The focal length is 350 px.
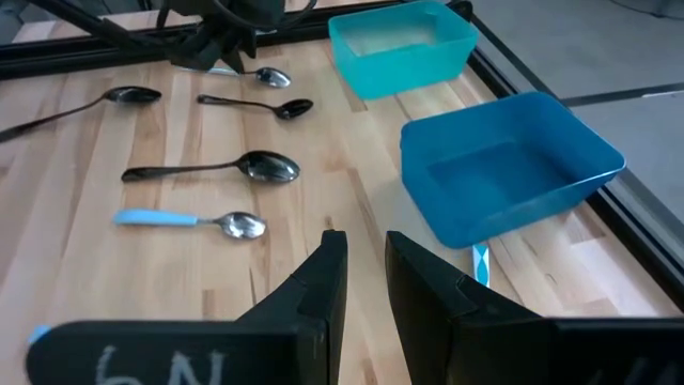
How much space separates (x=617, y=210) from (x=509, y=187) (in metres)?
0.101

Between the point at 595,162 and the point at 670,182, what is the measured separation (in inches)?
63.20

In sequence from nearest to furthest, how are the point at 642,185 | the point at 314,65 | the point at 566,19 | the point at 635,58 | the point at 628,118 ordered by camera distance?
the point at 314,65, the point at 642,185, the point at 628,118, the point at 635,58, the point at 566,19

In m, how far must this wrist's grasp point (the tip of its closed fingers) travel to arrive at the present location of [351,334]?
0.205

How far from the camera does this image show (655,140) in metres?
1.615

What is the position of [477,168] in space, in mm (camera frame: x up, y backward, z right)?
(24, -398, 157)

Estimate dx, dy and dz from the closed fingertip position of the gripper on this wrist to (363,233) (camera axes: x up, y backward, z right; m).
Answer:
(-0.026, -0.240, 0.013)

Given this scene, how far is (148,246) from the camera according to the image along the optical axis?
13.39 inches

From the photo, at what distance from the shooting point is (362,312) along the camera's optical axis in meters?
0.299

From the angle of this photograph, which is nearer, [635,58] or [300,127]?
[300,127]

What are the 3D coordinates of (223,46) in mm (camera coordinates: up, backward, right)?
(171, -415, -139)

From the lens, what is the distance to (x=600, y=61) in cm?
203.6

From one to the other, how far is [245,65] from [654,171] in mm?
1804

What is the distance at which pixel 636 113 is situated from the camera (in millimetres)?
1734

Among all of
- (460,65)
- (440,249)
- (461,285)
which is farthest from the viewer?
(460,65)

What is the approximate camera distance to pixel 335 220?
358 millimetres

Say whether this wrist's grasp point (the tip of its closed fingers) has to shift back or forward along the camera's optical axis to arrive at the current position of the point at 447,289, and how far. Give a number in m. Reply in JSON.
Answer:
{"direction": "back", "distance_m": 0.041}

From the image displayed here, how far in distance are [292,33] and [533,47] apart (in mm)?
2118

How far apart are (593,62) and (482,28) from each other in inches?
27.38

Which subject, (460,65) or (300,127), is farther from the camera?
(460,65)

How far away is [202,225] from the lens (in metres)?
0.356

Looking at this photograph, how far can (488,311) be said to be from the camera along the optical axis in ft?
0.196

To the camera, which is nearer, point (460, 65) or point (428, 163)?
point (428, 163)

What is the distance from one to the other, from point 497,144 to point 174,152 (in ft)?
1.288

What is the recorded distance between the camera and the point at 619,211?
34.4cm

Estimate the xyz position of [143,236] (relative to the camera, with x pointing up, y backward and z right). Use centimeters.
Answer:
(-4.8, -34.7, -19.7)

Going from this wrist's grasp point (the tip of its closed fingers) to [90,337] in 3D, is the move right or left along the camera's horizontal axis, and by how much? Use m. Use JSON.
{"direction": "left", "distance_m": 0.035}
